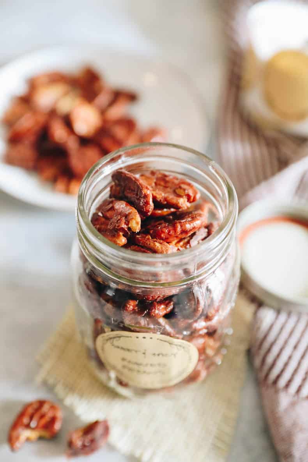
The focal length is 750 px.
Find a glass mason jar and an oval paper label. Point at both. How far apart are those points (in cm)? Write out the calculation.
Glass mason jar: pixel (154, 281), depth ≈ 37.5 cm
Oval paper label: pixel (146, 358), depth ≈ 41.0 cm
Difference in the image plane ≈ 4.5 cm
Depth difference = 41.0 - 37.5 = 3.5 cm
Total distance = √(difference in the image plane² + depth difference²) = √(4.5² + 3.5²) = 5.7 cm
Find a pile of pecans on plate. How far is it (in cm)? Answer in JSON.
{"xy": [70, 126], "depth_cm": 60.5}
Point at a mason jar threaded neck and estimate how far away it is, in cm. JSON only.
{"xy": [146, 262], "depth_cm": 36.3}
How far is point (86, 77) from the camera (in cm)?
65.7
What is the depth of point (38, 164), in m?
0.58
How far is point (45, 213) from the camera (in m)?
0.57
